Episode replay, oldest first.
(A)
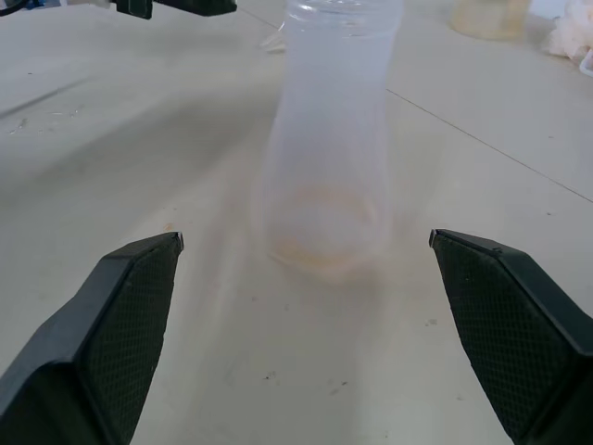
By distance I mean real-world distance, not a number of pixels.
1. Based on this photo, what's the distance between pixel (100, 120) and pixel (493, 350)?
36.5 centimetres.
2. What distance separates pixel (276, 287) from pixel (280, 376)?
5.2 centimetres.
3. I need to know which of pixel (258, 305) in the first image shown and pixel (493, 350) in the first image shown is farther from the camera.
Pixel (258, 305) in the first image shown.
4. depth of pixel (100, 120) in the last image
34.0 centimetres.
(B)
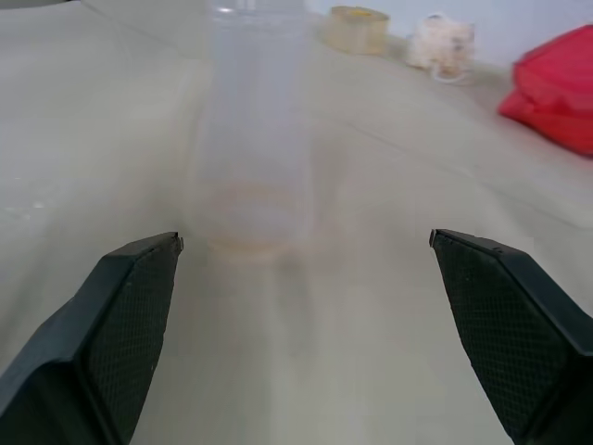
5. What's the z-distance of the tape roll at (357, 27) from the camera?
56.9 centimetres.
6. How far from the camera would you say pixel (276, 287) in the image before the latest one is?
21.0 centimetres.
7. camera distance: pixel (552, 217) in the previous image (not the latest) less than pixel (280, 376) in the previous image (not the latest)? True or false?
False.
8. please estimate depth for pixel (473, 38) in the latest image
52.9 centimetres.
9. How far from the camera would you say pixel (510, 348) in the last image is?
6.8 centimetres.
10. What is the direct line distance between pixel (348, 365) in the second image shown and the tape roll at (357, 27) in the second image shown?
54.7 centimetres.
